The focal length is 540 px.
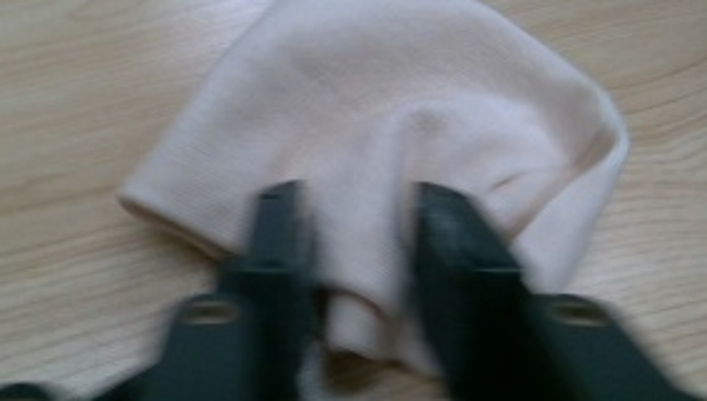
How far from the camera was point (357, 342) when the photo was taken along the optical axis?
3.45 inches

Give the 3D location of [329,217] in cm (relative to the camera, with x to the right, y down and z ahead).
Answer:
(-0.4, 0.3, 9.4)

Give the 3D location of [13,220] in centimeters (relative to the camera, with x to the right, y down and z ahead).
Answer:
(-7.3, 0.4, 10.9)

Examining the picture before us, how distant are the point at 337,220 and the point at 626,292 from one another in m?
0.07

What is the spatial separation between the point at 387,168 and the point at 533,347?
40mm

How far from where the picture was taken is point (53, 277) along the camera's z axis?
0.10 metres

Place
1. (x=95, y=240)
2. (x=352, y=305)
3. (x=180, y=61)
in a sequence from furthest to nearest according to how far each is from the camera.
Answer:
(x=180, y=61), (x=95, y=240), (x=352, y=305)

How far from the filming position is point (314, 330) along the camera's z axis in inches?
3.58

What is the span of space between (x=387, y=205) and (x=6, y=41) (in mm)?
115

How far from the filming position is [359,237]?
9.1cm

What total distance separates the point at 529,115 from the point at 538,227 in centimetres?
2.3

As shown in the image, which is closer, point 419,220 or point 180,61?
point 419,220

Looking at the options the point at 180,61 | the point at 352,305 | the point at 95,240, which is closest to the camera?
the point at 352,305

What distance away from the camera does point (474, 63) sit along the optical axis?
0.354 ft

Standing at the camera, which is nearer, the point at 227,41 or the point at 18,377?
the point at 18,377

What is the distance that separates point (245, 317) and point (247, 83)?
0.05 meters

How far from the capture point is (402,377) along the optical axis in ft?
0.33

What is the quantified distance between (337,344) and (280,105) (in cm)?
4.4

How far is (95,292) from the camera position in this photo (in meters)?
0.10

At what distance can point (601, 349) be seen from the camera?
0.211 ft

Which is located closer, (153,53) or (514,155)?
(514,155)

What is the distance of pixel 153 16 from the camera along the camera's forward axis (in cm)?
14.7

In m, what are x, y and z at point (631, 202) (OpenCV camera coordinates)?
(0.065, 0.001, 0.133)
